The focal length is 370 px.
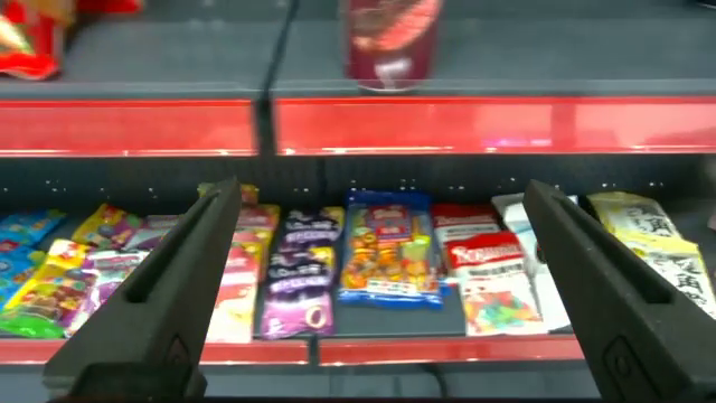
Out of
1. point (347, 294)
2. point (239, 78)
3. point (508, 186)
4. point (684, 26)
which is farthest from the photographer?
point (508, 186)

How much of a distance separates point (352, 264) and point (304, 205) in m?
0.18

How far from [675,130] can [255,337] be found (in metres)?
0.57

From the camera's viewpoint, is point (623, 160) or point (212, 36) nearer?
point (212, 36)

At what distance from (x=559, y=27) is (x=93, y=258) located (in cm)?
77.1

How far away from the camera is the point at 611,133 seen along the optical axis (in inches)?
12.92

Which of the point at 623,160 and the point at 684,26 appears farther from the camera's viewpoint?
the point at 623,160

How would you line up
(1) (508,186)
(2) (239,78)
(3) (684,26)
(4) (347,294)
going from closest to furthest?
(2) (239,78)
(3) (684,26)
(4) (347,294)
(1) (508,186)

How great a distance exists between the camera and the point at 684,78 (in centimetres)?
32.5

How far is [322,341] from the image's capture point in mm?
559

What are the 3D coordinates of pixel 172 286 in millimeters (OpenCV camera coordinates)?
(-40, 17, 80)

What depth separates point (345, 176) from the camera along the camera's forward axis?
715mm

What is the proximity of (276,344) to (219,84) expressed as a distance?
0.41 m

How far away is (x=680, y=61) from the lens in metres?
0.34

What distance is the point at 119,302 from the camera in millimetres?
76

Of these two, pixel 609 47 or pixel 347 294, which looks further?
pixel 347 294

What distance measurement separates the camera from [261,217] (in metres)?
0.71

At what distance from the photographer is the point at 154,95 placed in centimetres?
28.5

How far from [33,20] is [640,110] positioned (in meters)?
0.52

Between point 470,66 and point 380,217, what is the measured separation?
385 mm

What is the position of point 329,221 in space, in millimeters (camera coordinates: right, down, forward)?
(-51, 26, 695)

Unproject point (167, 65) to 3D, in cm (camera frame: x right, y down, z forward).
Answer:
(-15.4, -11.6, 29.9)

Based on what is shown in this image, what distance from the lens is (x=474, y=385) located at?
2.787ft
